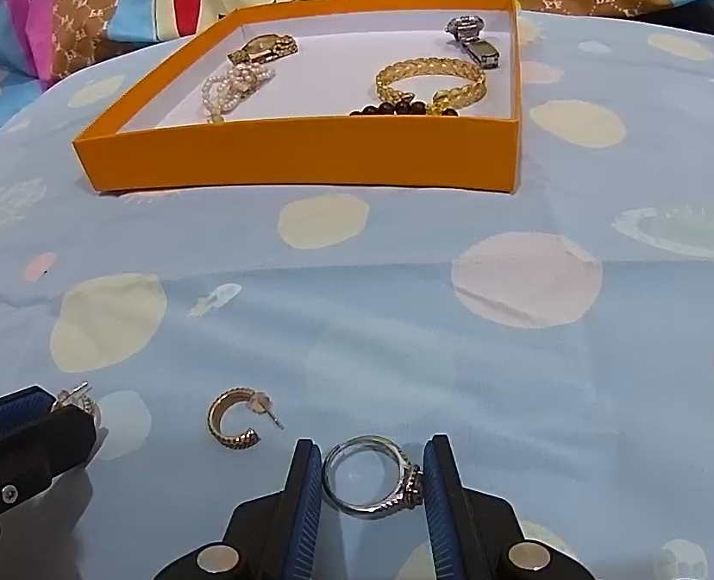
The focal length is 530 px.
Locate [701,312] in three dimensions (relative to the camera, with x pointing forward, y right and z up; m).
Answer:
(0.145, 0.110, -0.005)

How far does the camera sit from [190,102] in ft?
1.02

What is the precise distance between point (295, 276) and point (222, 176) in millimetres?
74

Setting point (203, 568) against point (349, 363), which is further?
point (349, 363)

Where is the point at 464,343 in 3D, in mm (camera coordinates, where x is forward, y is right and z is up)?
(152, 31, -15)

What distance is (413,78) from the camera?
0.926 ft

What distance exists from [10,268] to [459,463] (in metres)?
0.23

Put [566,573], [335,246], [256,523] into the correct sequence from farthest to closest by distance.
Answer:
[335,246], [256,523], [566,573]

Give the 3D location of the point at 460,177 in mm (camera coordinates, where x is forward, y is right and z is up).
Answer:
(200, 39, 44)

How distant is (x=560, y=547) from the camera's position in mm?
106

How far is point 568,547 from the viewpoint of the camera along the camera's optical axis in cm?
10.6

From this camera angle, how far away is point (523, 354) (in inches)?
5.75

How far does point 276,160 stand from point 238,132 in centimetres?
2.0

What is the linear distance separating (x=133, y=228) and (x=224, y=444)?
127mm

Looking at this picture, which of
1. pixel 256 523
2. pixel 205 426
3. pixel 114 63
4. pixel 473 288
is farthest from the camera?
pixel 114 63

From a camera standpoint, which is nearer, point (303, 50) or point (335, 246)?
point (335, 246)

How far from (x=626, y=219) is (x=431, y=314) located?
3.42 inches

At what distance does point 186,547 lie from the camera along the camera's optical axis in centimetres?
12.0

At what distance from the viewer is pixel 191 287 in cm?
18.9

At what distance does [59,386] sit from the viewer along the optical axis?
0.17 m

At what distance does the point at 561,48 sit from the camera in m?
0.30

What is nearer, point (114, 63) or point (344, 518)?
point (344, 518)

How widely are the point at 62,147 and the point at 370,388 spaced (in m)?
0.29
